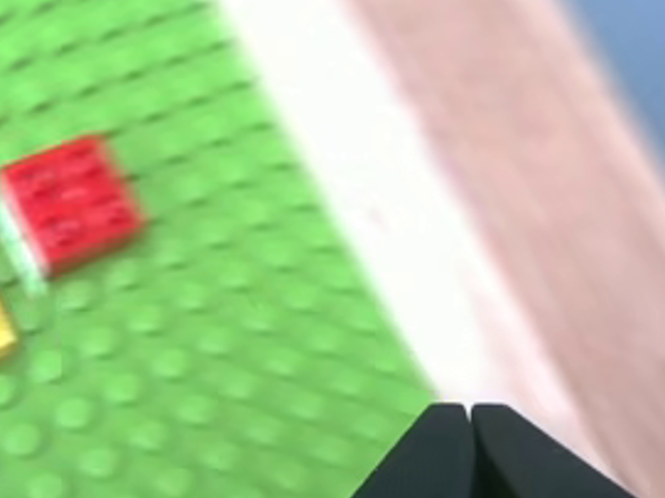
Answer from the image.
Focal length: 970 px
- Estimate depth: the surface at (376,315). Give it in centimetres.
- It's about 33.3 cm away.
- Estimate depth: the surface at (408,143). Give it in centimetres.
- Looks like 36.0 cm.
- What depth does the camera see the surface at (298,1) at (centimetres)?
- I'd estimate 36.4 cm.
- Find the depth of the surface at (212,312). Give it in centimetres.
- Depth: 31.7 cm.
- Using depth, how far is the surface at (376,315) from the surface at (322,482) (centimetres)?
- 5.9 cm or so.
